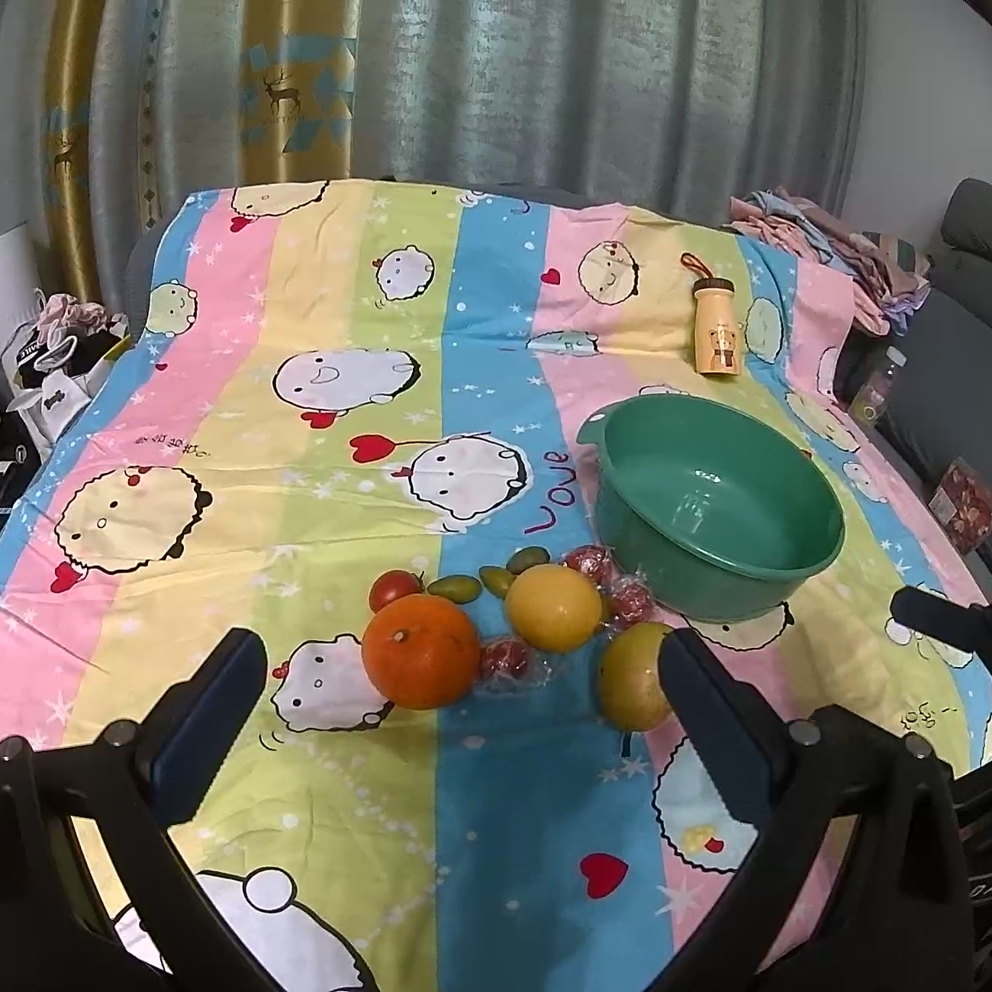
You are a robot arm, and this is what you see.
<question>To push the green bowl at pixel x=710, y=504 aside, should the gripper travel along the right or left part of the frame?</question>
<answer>Right</answer>
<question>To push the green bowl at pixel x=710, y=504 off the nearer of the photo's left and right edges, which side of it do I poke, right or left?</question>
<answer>Left</answer>
